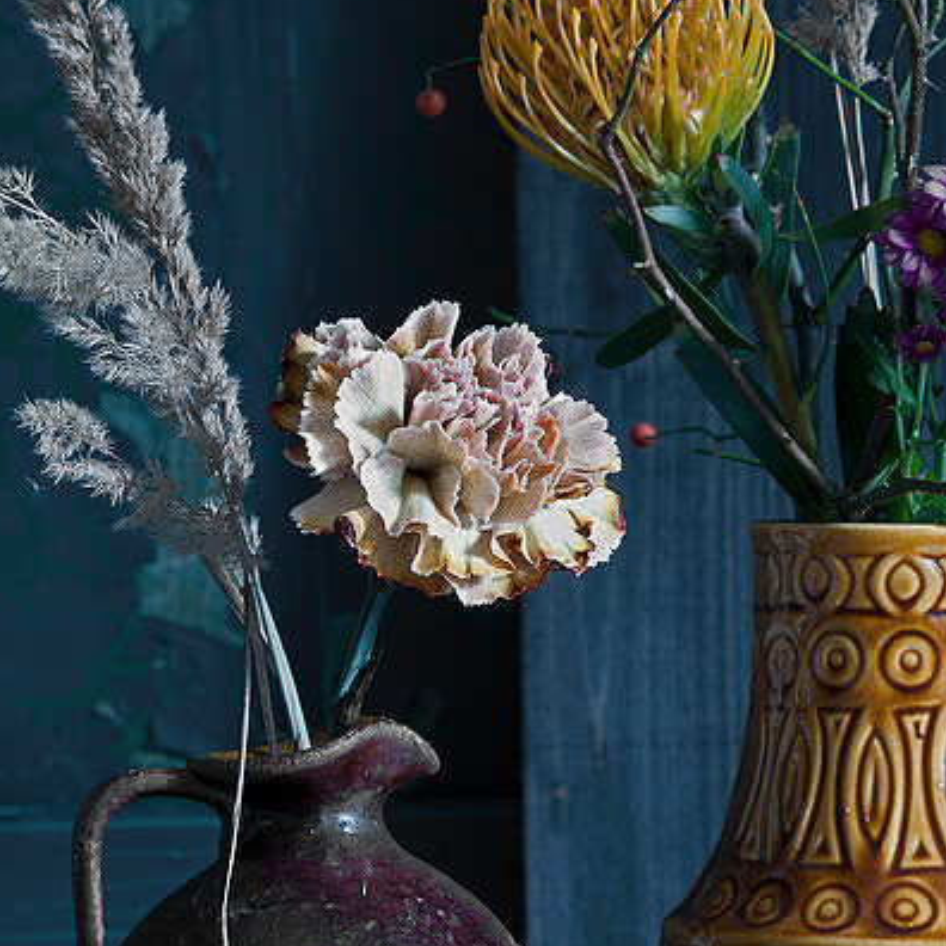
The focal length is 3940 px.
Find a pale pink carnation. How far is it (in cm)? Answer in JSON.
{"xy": [447, 455], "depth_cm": 97.6}
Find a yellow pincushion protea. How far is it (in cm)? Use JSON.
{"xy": [603, 29], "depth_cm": 103.1}
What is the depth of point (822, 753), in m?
1.041
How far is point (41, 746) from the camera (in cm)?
144.1
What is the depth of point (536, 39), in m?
1.045
